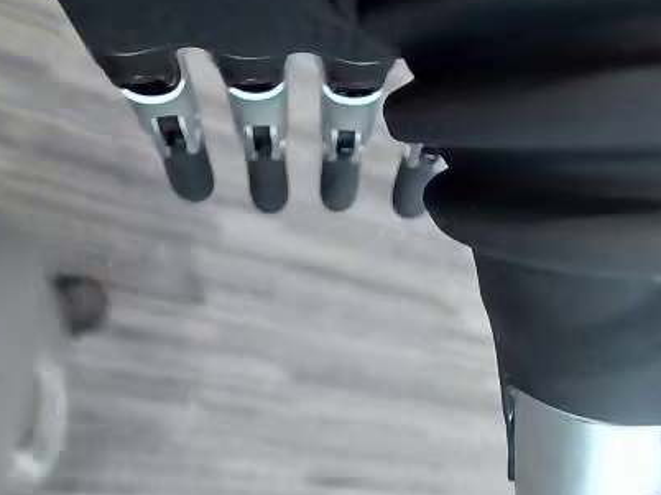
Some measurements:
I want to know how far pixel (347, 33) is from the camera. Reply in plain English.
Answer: The camera is separated from pixel (347, 33) by 7.6 centimetres.
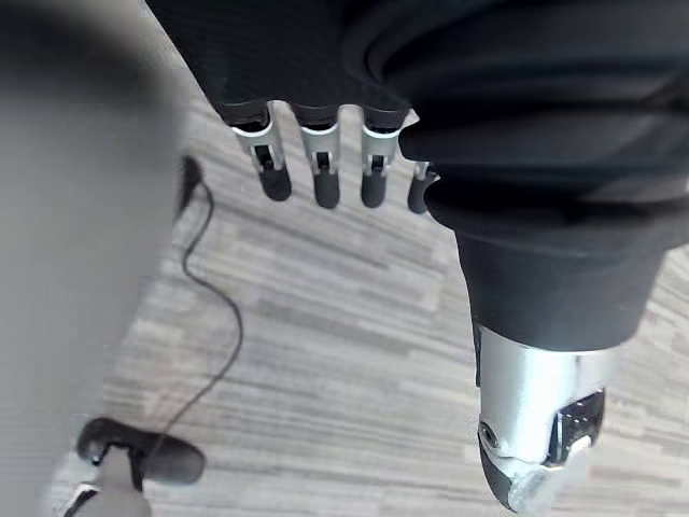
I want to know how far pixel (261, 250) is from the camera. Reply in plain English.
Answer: The camera is separated from pixel (261, 250) by 52.9 centimetres.
